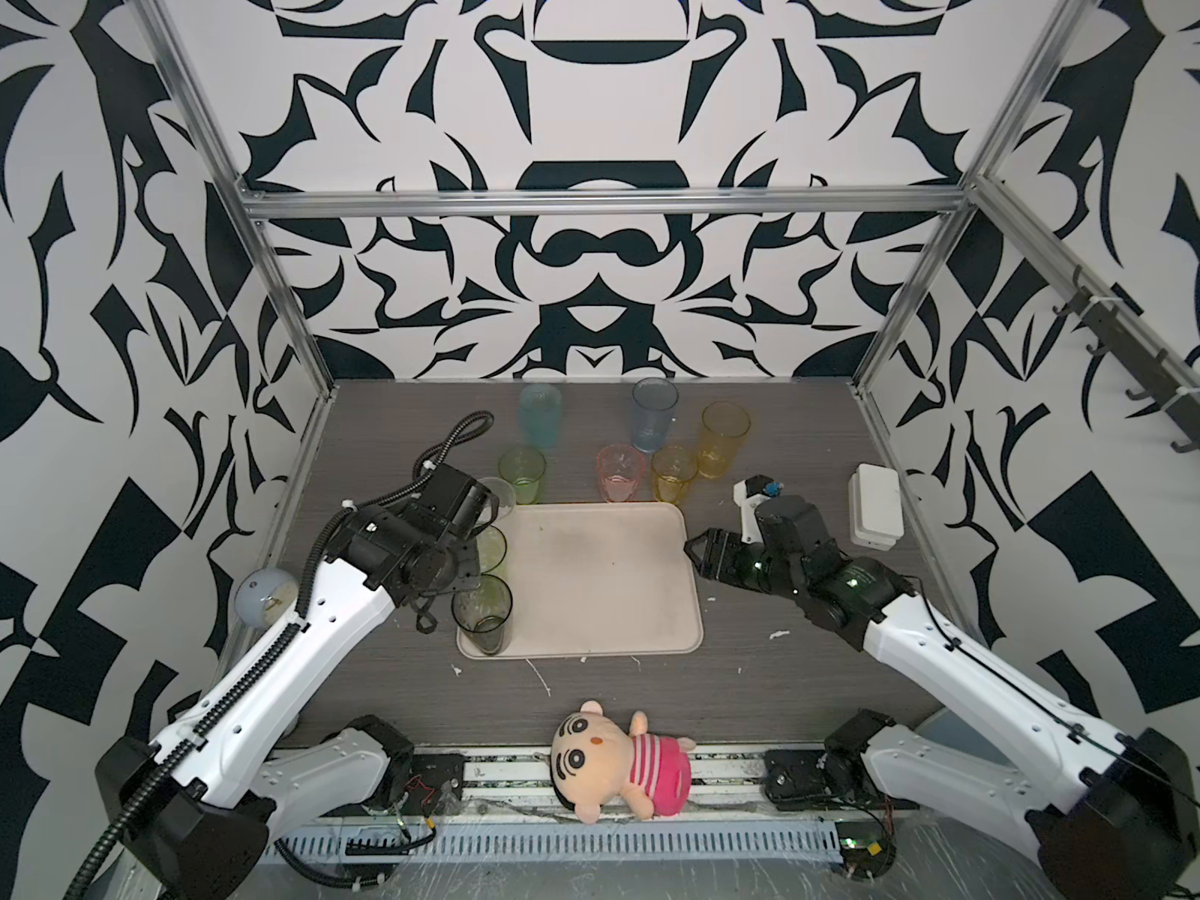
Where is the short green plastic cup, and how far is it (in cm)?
(523, 468), 104.6 cm
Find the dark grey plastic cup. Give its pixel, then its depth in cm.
(483, 613), 87.5 cm
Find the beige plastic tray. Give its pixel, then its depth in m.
(588, 581), 0.948 m
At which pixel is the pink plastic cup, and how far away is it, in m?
(620, 468), 0.987 m
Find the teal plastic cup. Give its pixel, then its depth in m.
(540, 402), 1.101 m
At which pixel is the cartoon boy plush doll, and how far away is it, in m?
(598, 762), 0.705 m
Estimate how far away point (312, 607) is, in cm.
45.9
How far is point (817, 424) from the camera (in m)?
1.224
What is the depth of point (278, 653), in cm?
42.9
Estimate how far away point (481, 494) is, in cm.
59.8
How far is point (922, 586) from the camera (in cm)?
55.8
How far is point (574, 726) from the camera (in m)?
0.736
